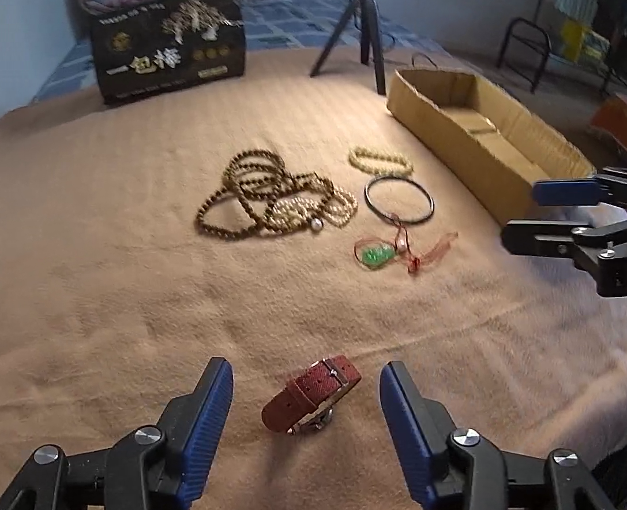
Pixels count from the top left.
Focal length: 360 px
* **distance from the red watch strap at pixel (310, 394) to the green pendant at pixel (373, 255):** 153mm.
* **the red watch strap at pixel (310, 394) z distance from camera:** 173mm.
* **sensor-to-surface at (434, 198) distance:** 352mm.
* **far object the surface at (120, 179) vs the surface at (340, 391):** The surface at (120, 179).
* **lens-to-tan blanket at pixel (99, 288) distance:** 256mm.
